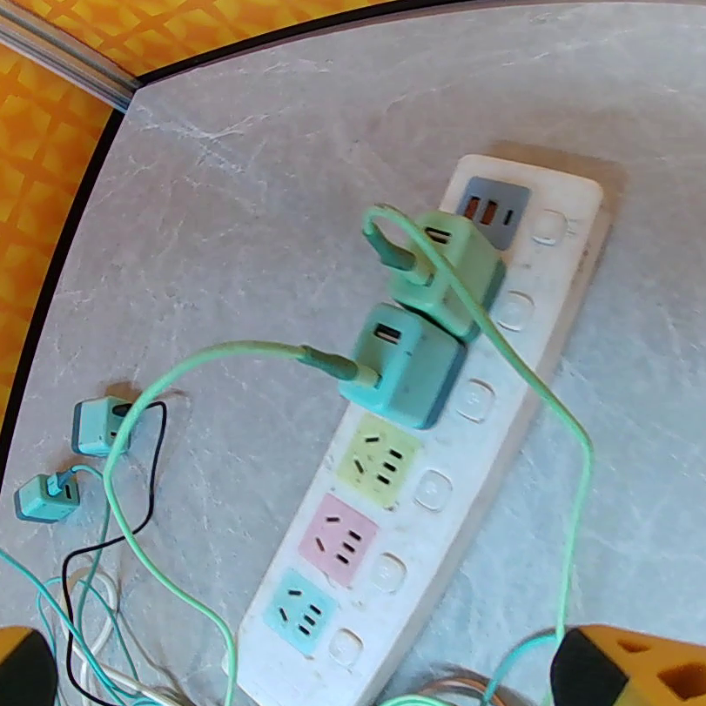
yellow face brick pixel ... can't see any yellow face brick
left or right from the fingertips to the white socket strip near column 546, row 355 ... right
